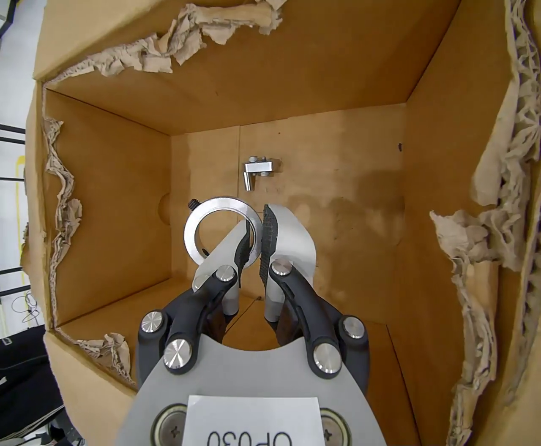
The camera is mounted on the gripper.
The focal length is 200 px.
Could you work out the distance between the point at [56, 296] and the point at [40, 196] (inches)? Somewhere around 3.7 inches.
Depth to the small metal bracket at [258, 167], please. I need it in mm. The small metal bracket at [258, 167] sits about 223 millimeters away.
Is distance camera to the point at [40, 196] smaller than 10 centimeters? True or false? false
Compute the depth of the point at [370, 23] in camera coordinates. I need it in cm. Estimated at 9.8 centimeters.
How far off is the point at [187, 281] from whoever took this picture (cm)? It's 29.5 centimeters away.
